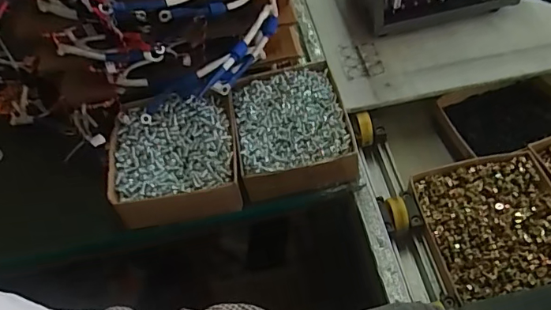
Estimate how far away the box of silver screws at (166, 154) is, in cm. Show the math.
Opposite edges: (107, 167), (236, 167)
True size ≈ 15.4 cm
Size in pixels = 236 - 107 = 129 px
Focal length ≈ 480 px
Distance from the camera = focal length × true size / size in pixels = 480 × 15.4 / 129 = 57.3 cm
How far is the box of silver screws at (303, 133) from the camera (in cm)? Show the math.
Opposite edges: (283, 69), (308, 191)
True size ≈ 15.2 cm
Size in pixels = √((308 - 283)² + (191 - 69)²) = 125 px
Distance from the camera = focal length × true size / size in pixels = 480 × 15.2 / 125 = 58.4 cm
